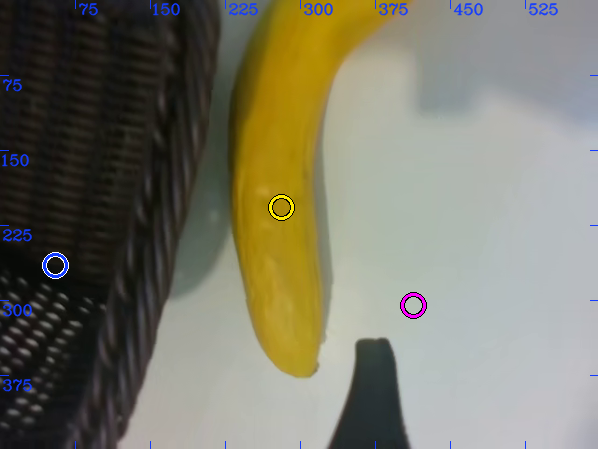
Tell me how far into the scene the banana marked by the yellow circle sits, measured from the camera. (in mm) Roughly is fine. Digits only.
226
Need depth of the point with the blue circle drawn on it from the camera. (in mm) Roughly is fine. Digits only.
275
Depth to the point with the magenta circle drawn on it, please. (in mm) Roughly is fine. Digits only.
254
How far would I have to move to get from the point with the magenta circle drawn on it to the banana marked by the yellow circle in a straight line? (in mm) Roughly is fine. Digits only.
90
